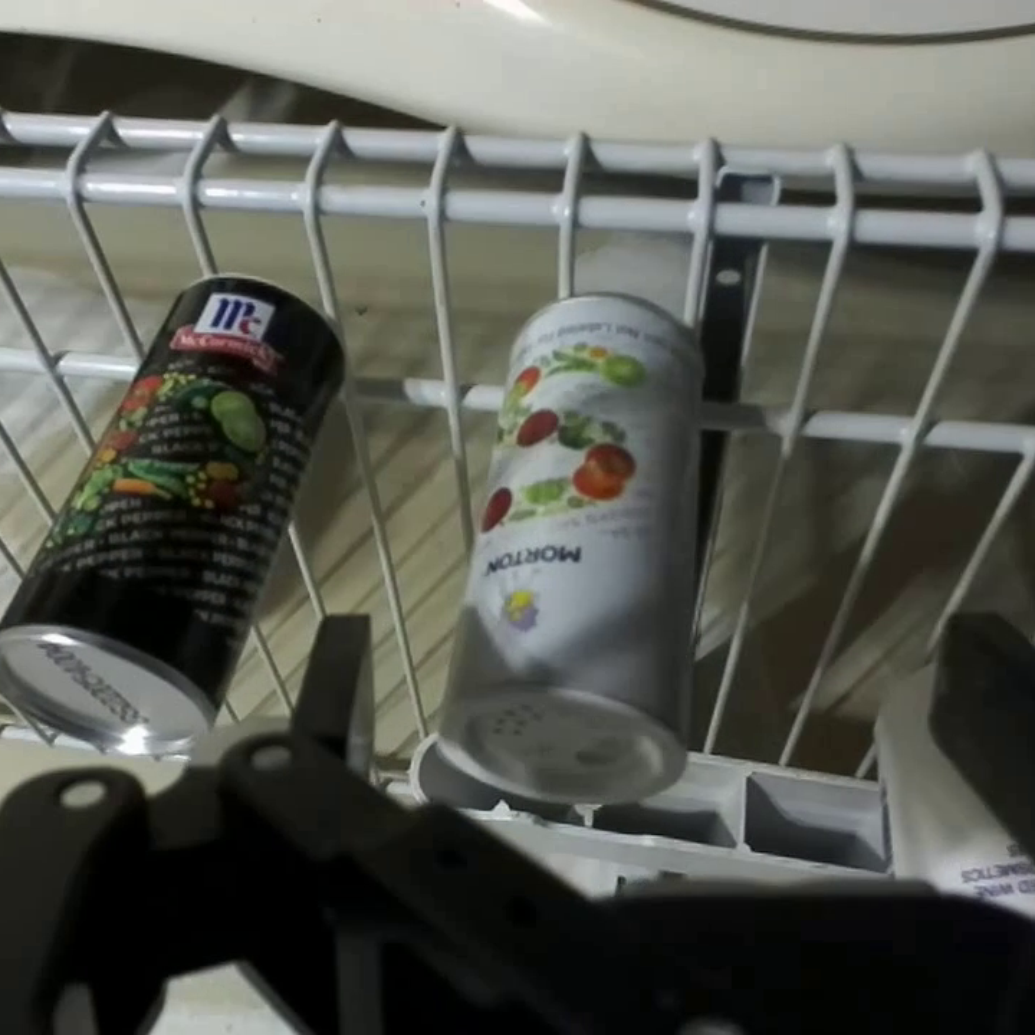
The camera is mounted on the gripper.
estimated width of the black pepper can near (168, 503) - 0.04 metres
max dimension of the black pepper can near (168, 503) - 0.10 metres
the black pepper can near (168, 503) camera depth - 0.18 metres
